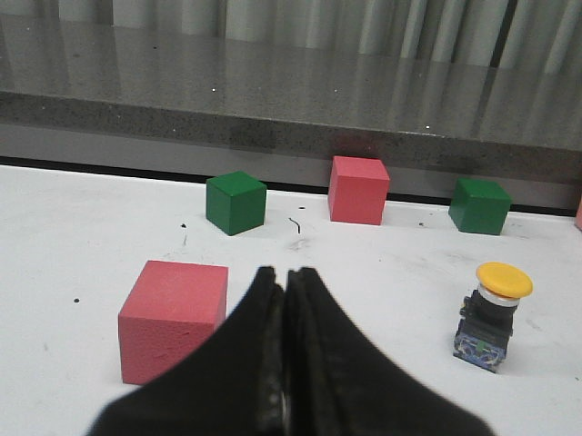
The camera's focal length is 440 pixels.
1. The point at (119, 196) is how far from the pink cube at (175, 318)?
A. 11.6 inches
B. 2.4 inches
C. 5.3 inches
A
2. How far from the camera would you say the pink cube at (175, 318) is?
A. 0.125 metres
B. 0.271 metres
B
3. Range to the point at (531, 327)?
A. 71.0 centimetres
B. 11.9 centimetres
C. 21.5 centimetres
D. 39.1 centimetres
D
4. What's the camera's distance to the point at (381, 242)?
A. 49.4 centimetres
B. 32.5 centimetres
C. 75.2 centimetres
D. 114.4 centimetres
A
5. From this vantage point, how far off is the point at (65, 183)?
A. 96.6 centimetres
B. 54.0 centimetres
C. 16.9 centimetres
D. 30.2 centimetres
B
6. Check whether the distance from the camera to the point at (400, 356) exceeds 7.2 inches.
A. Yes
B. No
A
